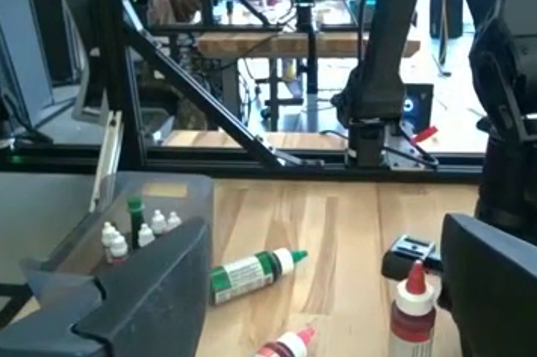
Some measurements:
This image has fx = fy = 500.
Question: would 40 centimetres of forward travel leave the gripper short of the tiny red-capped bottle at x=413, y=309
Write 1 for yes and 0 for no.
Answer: 0

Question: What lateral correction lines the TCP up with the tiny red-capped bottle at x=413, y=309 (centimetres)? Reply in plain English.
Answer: Measured sideways from the fingers, the position of the tiny red-capped bottle at x=413, y=309 is 8.0 centimetres to the right.

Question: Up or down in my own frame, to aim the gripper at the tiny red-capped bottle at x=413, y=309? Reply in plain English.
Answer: In the gripper's frame, the vertical direction toward the tiny red-capped bottle at x=413, y=309 is down.

